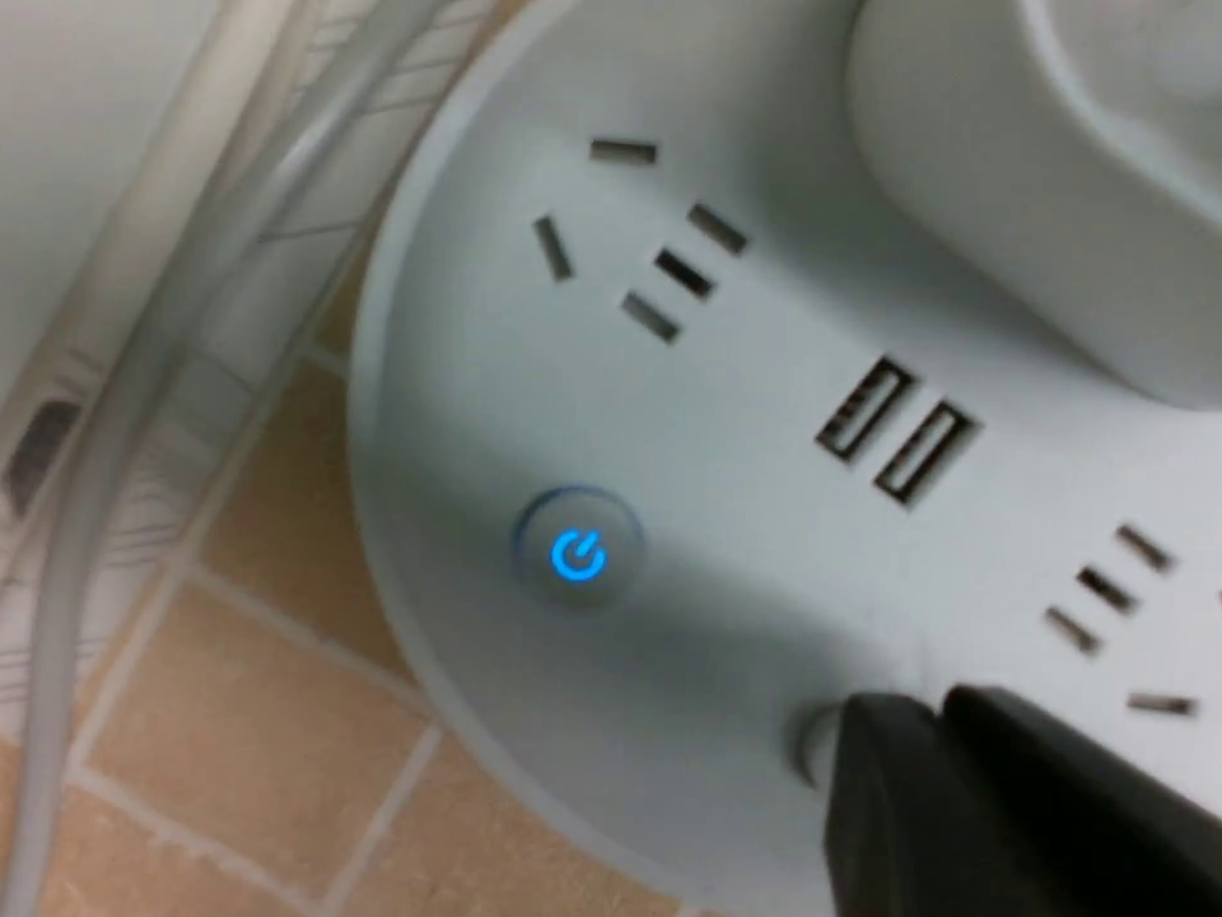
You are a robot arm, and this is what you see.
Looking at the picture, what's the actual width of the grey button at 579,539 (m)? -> ~0.016 m
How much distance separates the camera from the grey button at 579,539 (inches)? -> ~5.7 in
